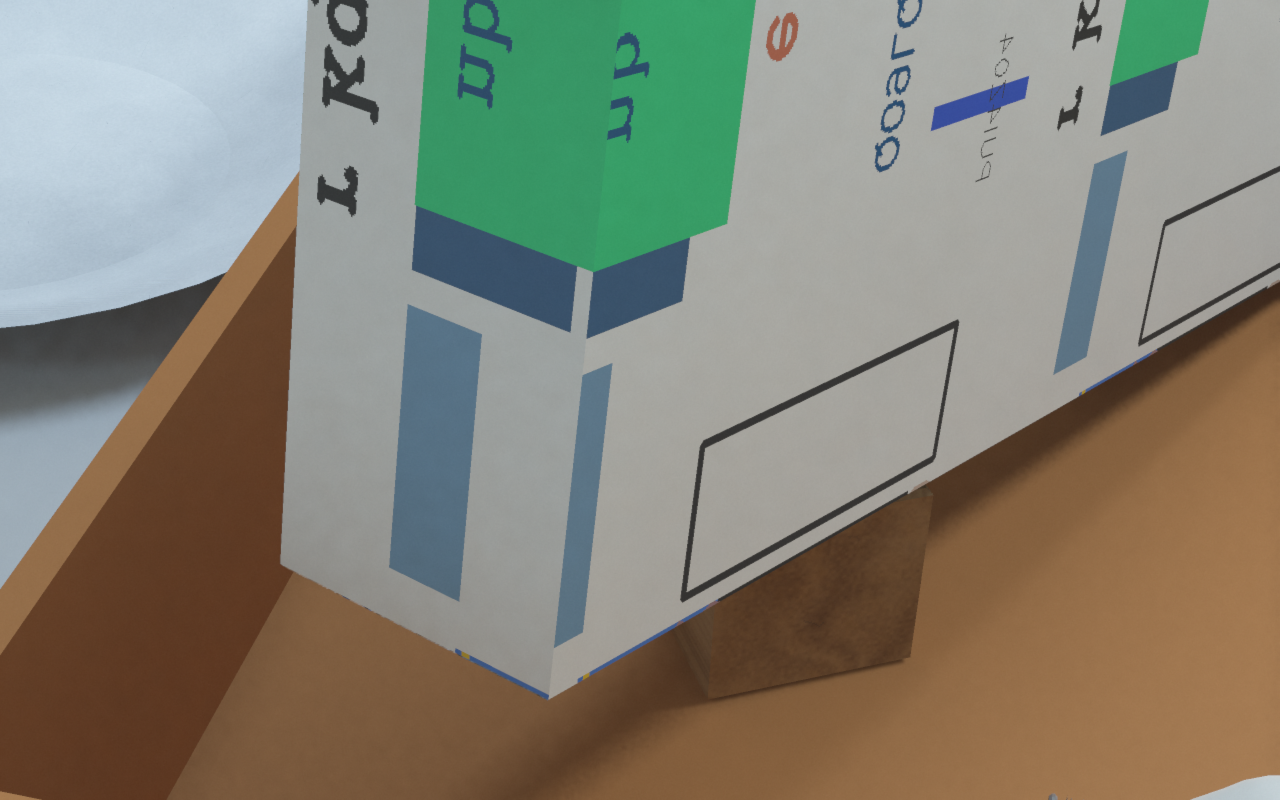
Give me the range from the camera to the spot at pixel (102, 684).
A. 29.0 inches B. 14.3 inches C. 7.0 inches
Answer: B
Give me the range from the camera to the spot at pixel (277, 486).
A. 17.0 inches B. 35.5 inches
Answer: A
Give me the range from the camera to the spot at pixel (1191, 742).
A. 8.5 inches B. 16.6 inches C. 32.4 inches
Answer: B
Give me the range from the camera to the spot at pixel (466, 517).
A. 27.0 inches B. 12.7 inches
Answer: B
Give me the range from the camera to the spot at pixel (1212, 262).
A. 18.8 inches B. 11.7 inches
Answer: A
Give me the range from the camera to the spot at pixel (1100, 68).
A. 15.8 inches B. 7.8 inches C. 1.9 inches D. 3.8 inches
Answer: A
